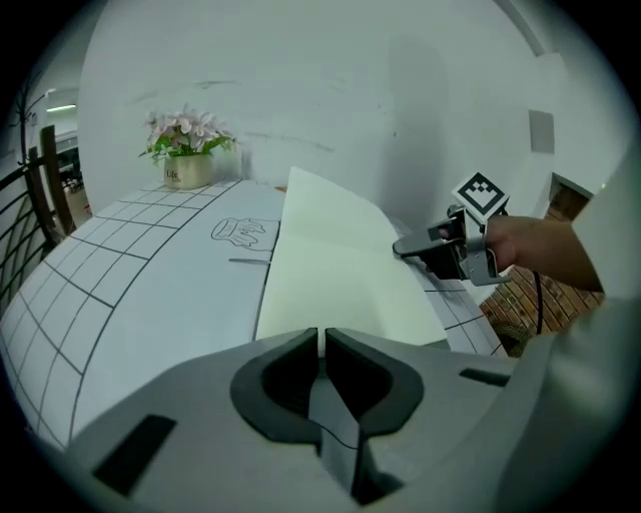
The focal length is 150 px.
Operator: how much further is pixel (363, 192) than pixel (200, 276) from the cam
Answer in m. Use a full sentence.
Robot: Relative to pixel (200, 276), pixel (363, 192) is further back by 0.339 m.
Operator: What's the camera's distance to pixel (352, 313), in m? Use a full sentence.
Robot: The z-distance from the camera to pixel (352, 313) is 0.144 m.
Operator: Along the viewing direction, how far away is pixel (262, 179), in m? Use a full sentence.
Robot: The estimated depth of pixel (262, 179) from the camera is 0.426 m.
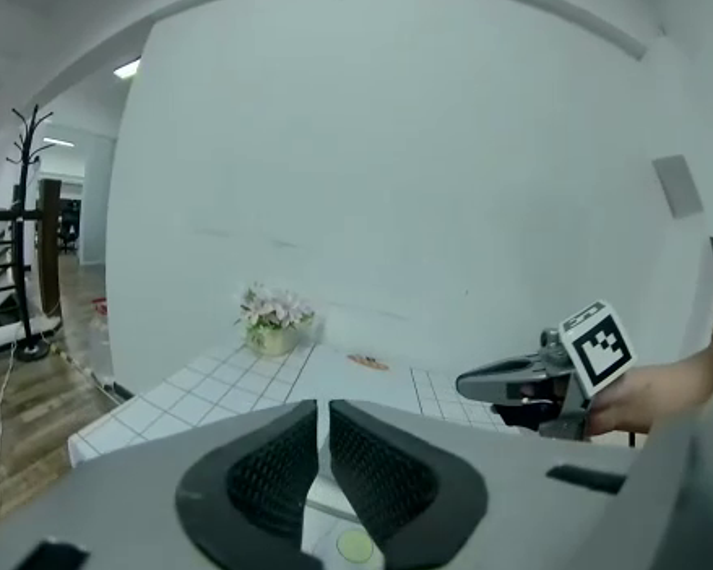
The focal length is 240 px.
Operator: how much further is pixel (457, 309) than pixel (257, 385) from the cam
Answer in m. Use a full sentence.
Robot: Relative to pixel (257, 385), pixel (457, 309) is further back by 0.226 m.
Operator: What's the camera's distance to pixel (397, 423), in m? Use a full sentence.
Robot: The z-distance from the camera to pixel (397, 423) is 0.086 m.
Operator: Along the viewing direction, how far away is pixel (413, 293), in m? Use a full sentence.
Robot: The estimated depth of pixel (413, 293) from the camera is 0.729 m.
